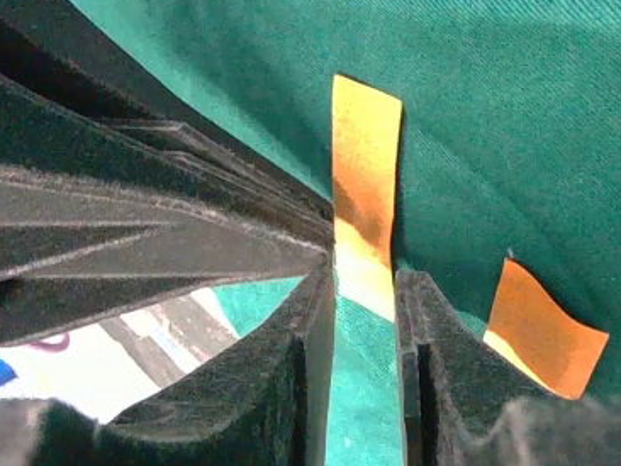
The camera depth at the spot at (x=391, y=127) is 13.5 cm.
The camera depth at the spot at (x=2, y=173) is 11.0 cm.
The camera depth at the spot at (x=153, y=53) is 19.7 cm.
The camera depth at the spot at (x=187, y=141) is 13.2 cm.
The camera depth at the spot at (x=123, y=43) is 20.9 cm.
